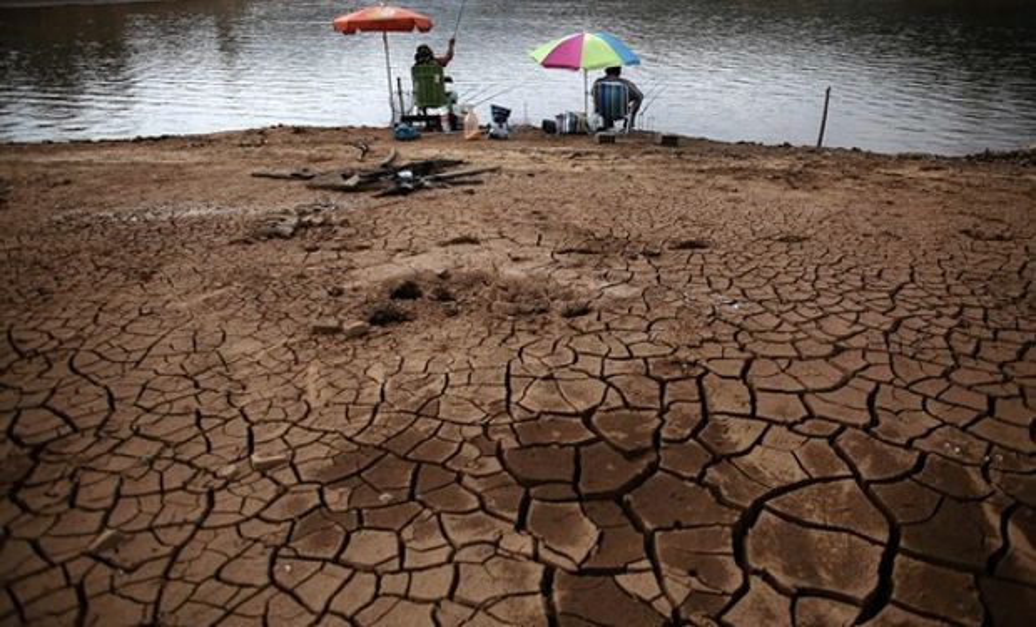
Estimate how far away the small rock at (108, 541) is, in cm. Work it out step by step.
Edge pixels: (95, 553), (118, 530)
True span ≈ 14.2 cm
Span in the image = sqrt((118 - 95)^2 + (553 - 530)^2) = 33 px
Focal length ≈ 610 px
Distance from the camera = focal length * true span / span in the image = 610 * 14.2 / 33 = 262.5 cm
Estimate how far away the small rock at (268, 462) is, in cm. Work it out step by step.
Edge pixels: (251, 463), (288, 460)
True span ≈ 18.4 cm
Span in the image = sqrt((288 - 251)^2 + (463 - 460)^2) = 37 px
Distance from the camera = focal length * true span / span in the image = 610 * 18.4 / 37 = 303.4 cm
